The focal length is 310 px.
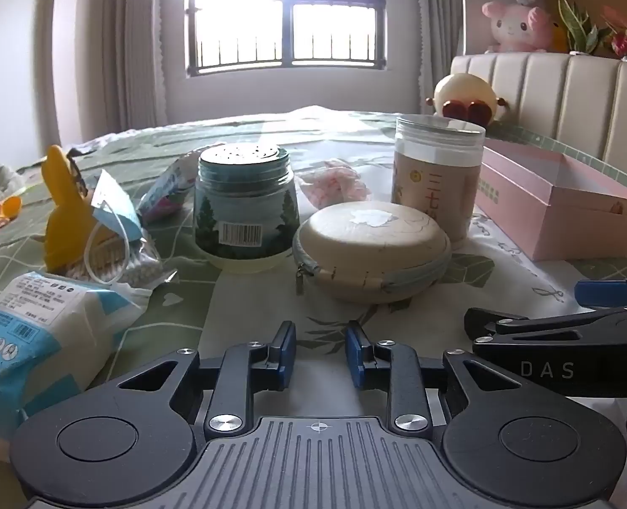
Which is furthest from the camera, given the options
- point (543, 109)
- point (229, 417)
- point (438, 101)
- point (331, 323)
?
point (438, 101)

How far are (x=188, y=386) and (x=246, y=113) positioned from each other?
222.7 cm

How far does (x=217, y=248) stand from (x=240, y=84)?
210.7 cm

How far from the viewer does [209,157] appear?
0.205m

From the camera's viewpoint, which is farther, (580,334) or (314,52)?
(314,52)

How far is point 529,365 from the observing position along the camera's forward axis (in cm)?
9.0

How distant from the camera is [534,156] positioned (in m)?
0.359

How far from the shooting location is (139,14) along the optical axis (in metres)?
1.427

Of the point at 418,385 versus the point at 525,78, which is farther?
the point at 525,78

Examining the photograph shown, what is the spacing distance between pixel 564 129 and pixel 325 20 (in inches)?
73.73

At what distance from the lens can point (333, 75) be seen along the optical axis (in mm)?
1933

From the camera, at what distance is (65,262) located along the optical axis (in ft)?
0.662

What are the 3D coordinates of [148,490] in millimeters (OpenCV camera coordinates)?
(-30, 42, 38)

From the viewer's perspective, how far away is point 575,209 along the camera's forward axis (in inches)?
7.70

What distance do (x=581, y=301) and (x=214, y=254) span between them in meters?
0.270

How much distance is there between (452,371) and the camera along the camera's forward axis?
80 millimetres

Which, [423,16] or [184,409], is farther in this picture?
[423,16]

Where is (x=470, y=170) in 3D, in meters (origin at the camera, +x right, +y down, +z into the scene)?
(0.119, -0.064, 0.212)

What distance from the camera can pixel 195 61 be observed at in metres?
1.831

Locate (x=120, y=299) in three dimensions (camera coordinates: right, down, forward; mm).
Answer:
(-102, 23, 142)

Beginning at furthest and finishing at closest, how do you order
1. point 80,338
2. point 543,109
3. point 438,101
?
point 438,101 → point 543,109 → point 80,338

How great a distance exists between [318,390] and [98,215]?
18.0 centimetres

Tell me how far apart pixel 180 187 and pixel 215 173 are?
54 mm
